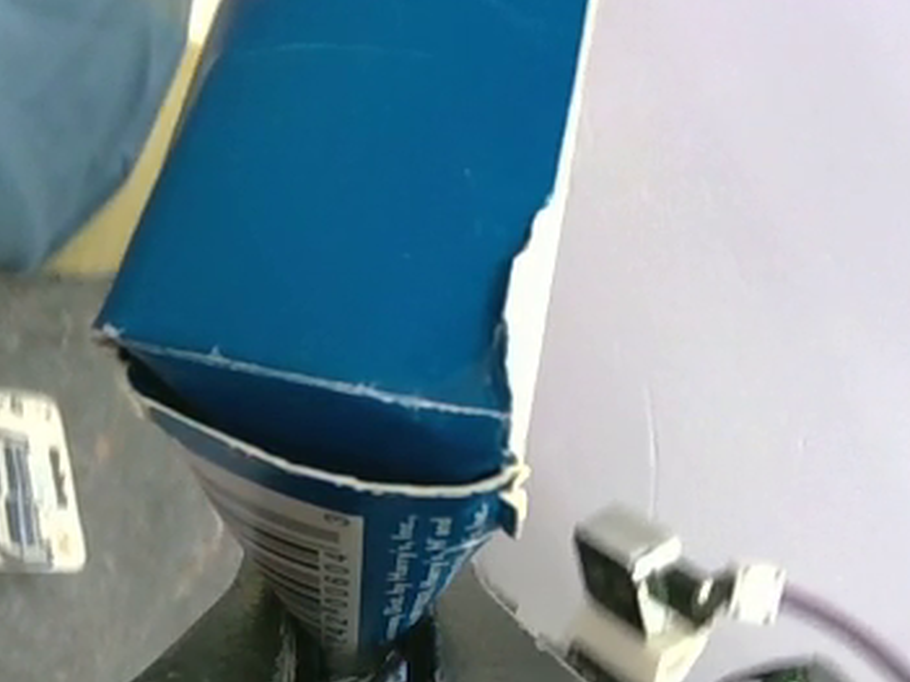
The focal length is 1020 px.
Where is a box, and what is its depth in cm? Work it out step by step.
Pixel: (325, 312)
Edges: (161, 177), (556, 238)
Size in the image = sqrt((556 - 161)^2 + (238 - 177)^2) = 400 px
True size: about 2.8 cm
Depth = focal length * true size / size in the image = 1020 * 2.8 / 400 = 7.1 cm
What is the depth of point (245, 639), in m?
0.094
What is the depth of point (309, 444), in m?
0.070
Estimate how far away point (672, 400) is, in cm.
81.6
